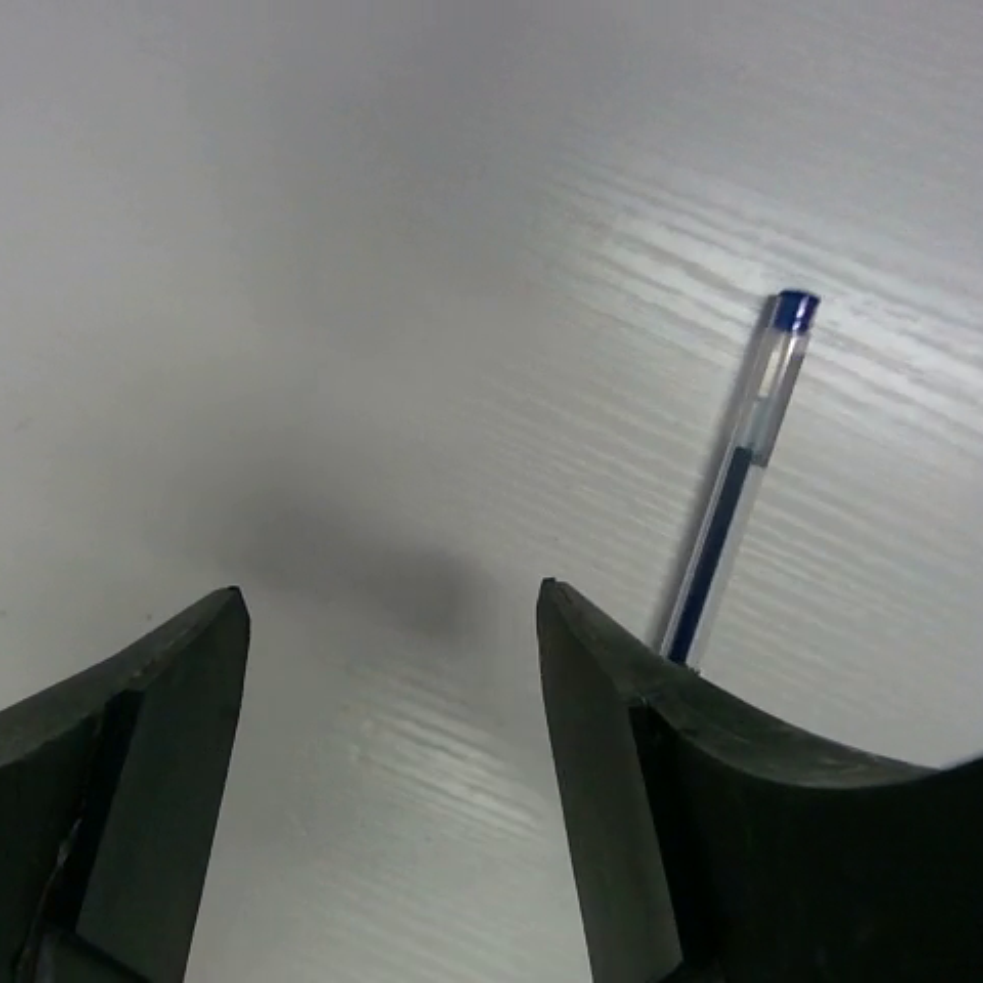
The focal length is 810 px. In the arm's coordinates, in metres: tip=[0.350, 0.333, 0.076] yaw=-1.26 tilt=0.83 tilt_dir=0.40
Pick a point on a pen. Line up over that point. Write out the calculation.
Pen: at (777, 359)
Going straight down, the gripper lands at: (416, 570)
Gap right in the picture ≈ 0.080 m
Gap up in the picture ≈ 0.048 m
Picture right, in the arm's axes = (cos(yaw), sin(yaw)) = (cos(-1.26), sin(-1.26)) = (0.306, -0.952)
Picture up, in the arm's axes = (-sin(yaw), cos(yaw)) = (0.952, 0.306)
Move = gap right × picture right + gap up × picture up = 0.080 × (0.306, -0.952) + 0.048 × (0.952, 0.306) = (0.070, -0.061) m
New position = tip + move = (0.350, 0.333) + (0.070, -0.061) = (0.420, 0.272) m
Length of the move = √(0.070² + (-0.061)²) = 0.093 m
Already lined up (within 0.02 m)? 0.093 ≥ 0.02, so no
